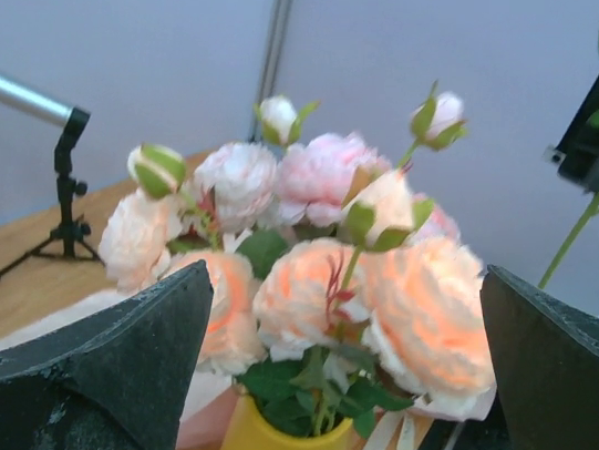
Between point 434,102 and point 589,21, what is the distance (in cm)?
62.1

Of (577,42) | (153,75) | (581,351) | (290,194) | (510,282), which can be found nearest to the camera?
(581,351)

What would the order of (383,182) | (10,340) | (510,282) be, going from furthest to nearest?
(10,340), (383,182), (510,282)

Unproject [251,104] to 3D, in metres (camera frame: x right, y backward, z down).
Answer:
(-0.110, -1.142, -0.284)

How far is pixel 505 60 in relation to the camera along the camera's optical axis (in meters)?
0.783

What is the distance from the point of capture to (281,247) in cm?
27.8

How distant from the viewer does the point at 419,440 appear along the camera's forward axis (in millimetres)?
655

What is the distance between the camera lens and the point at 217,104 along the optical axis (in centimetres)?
105.0

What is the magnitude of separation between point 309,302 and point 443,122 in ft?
0.394

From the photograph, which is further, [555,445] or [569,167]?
[569,167]

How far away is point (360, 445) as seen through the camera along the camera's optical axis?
2.077ft

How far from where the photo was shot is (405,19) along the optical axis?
2.834 ft

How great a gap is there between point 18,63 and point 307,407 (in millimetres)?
631

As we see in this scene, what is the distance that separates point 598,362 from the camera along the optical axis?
0.246 ft

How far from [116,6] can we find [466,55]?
58.1 centimetres

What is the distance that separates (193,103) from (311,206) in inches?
31.57

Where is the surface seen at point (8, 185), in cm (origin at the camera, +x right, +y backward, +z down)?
(-44.6, -78.2, -6.1)

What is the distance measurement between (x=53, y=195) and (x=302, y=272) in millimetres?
758

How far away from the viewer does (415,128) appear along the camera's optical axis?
25.8cm

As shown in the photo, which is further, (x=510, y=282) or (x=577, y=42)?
(x=577, y=42)

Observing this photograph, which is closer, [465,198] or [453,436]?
[453,436]

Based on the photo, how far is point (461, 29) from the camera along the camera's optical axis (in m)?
0.809

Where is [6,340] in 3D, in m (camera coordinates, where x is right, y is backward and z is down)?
(-0.373, -0.653, 0.148)
